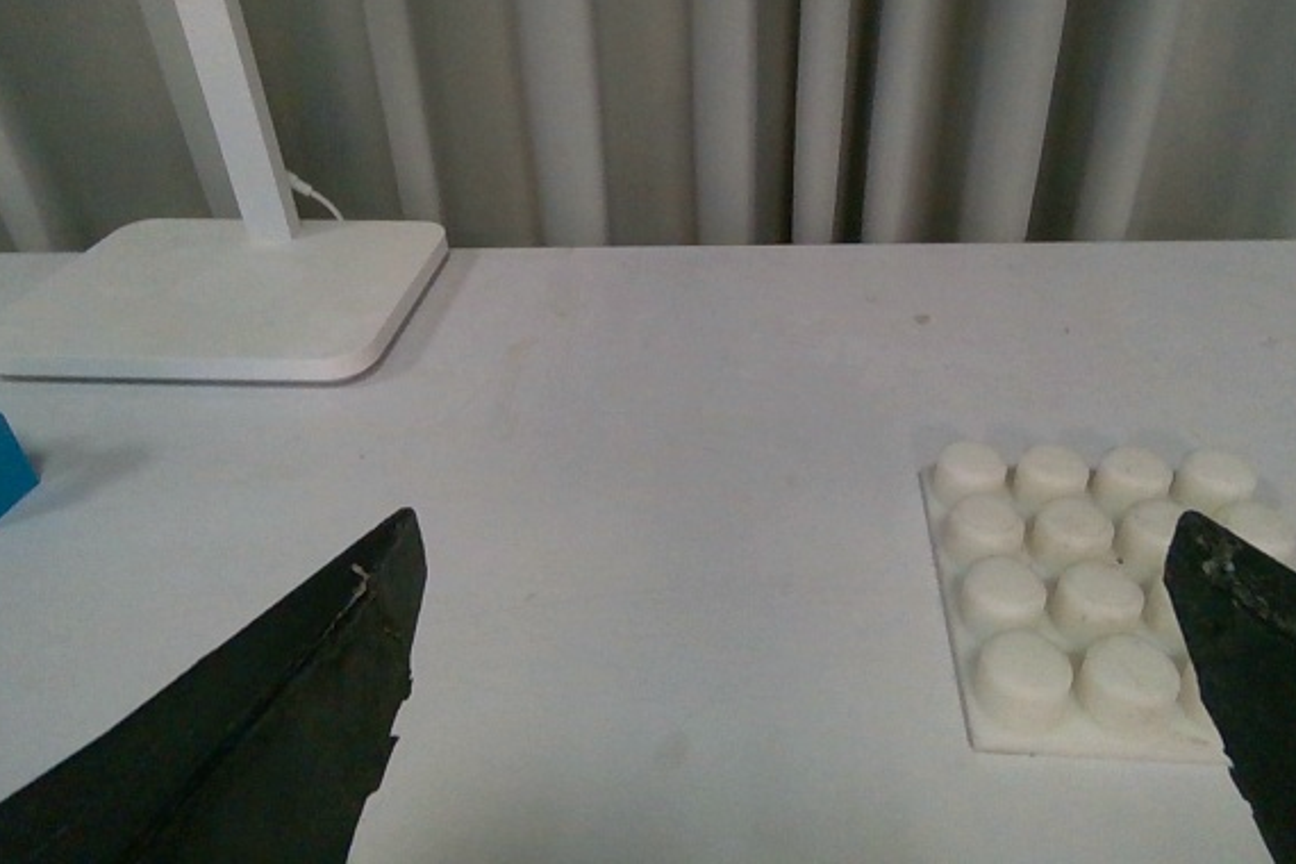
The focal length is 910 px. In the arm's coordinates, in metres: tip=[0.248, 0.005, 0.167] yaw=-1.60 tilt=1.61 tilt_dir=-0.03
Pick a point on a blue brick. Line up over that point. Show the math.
Blue brick: at (3, 467)
Going straight down, the gripper lands: below the image
Gap right in the image ≈ -0.295 m
Gap up in the image ≈ 0.213 m
Image right, in the arm's axes = (cos(yaw), sin(yaw)) = (cos(-1.60), sin(-1.60)) = (-0.029, -1.000)
Image up, in the arm's axes = (-sin(yaw), cos(yaw)) = (1.000, -0.029)
Move = gap right × image right + gap up × image up = -0.295 × (-0.029, -1.000) + 0.213 × (1.000, -0.029) = (0.222, 0.289) m
Goal = tip + move = (0.248, 0.005) + (0.222, 0.289) = (0.470, 0.294) m
Length of the move = √(0.222² + 0.289²) = 0.364 m
Lined up to begin with (within 0.02 m)? 0.364 ≥ 0.02, so no
